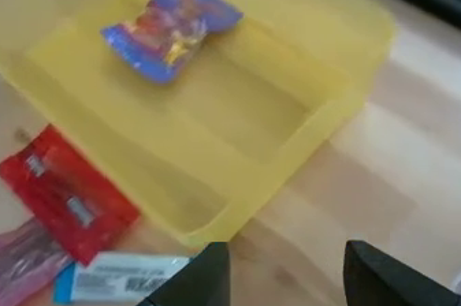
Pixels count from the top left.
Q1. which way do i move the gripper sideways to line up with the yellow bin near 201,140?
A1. left

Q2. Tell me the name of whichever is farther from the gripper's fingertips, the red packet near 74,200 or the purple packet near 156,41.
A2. the purple packet

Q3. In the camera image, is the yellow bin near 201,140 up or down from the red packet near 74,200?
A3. up

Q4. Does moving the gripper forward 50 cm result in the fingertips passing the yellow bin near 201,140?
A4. yes

